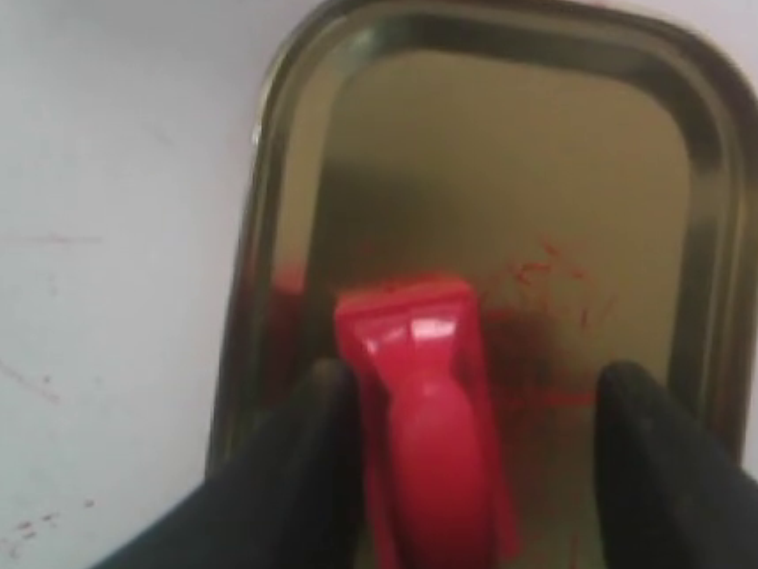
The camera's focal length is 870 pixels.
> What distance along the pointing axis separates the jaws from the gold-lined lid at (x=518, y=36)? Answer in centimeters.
4.5cm
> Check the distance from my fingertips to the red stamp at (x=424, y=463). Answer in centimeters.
2.0cm
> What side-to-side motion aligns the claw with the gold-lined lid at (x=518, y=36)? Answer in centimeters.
Right by 0.7cm
